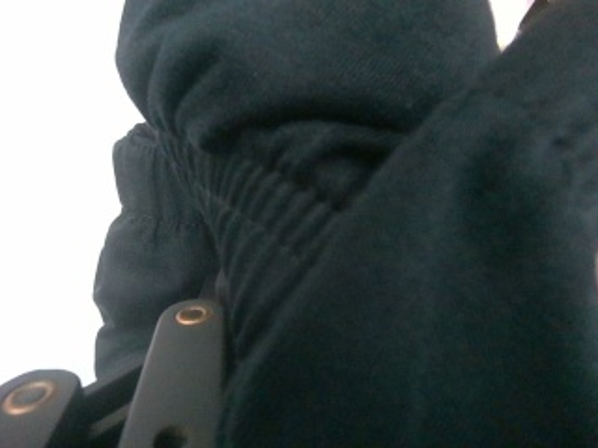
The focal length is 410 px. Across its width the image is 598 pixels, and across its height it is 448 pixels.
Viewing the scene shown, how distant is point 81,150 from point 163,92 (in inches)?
7.01

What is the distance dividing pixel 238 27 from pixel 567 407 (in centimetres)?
8.4

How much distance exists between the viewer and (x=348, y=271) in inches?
2.48

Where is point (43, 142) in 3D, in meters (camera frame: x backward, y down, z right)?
(-0.229, -0.047, -0.147)

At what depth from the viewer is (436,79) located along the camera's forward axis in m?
0.077

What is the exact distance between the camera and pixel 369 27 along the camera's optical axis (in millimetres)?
77

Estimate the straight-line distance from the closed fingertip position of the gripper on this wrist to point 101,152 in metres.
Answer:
0.186

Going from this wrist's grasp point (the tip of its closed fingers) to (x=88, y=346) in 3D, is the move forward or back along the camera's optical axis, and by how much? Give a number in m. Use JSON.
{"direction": "forward", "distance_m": 0.106}

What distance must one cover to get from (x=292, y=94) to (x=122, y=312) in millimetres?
87

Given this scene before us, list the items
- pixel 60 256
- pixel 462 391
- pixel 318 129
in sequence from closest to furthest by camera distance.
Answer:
1. pixel 462 391
2. pixel 318 129
3. pixel 60 256

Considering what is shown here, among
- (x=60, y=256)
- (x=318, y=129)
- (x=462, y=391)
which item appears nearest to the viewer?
(x=462, y=391)

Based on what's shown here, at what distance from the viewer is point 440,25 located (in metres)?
0.078

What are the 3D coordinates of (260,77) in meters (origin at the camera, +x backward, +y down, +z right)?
(-0.078, -0.028, -0.007)

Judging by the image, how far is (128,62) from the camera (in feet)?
0.318

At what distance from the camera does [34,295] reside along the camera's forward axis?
21.4 centimetres

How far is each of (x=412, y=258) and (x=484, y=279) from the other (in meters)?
0.011

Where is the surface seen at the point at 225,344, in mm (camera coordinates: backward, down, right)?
(-78, 23, -14)

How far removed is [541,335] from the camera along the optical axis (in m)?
0.057

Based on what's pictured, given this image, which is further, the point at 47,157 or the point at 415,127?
the point at 47,157

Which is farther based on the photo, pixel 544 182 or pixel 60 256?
pixel 60 256

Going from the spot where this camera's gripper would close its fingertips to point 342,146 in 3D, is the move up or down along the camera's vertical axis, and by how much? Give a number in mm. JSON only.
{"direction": "up", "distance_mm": 22}

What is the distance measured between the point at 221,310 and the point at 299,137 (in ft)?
0.133

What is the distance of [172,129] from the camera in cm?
9.3

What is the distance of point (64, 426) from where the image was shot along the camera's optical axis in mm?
61

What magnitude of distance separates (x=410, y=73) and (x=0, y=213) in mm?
231

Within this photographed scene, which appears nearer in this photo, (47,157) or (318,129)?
(318,129)

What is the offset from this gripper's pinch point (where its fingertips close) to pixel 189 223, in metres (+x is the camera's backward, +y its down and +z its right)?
(-0.003, -0.008, -0.039)
